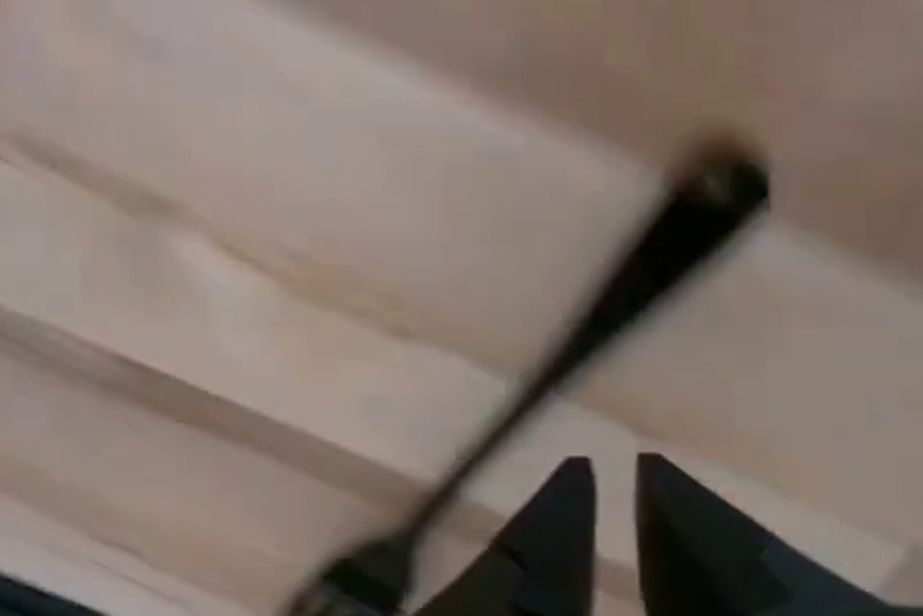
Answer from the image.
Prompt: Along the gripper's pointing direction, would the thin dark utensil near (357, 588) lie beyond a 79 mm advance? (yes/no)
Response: No

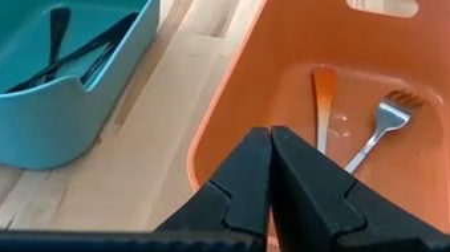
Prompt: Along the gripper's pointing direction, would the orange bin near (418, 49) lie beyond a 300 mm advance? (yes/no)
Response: No

